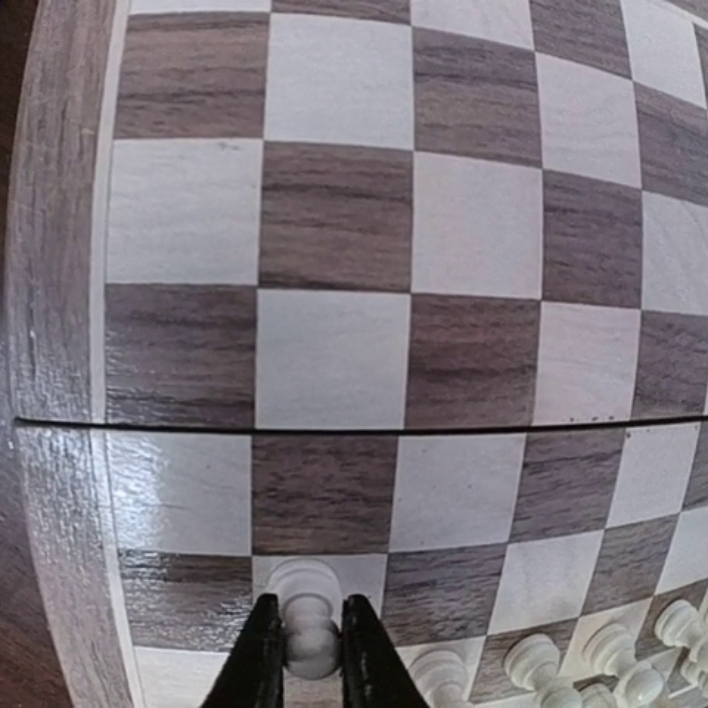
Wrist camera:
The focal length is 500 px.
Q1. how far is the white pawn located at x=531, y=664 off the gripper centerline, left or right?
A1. 0.059 metres to the right.

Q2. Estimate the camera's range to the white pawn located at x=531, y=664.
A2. 0.106 metres.

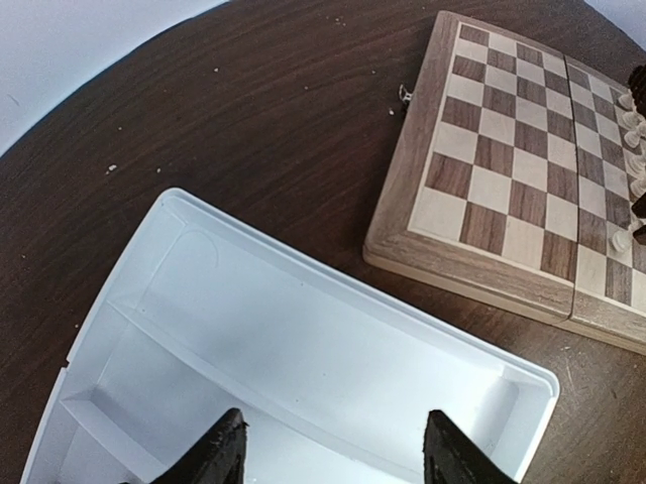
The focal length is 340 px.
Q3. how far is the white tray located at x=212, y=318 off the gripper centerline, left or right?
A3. 0.080 metres to the left.

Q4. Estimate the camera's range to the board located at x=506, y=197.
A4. 0.208 metres.

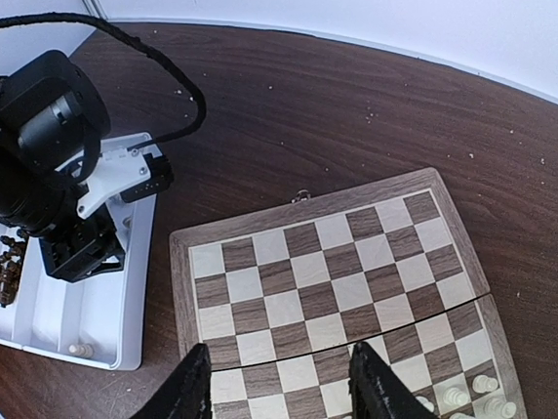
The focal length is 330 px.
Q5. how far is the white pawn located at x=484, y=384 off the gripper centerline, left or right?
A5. 0.174 metres to the right.

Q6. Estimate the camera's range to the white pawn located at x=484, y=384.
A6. 0.205 metres.

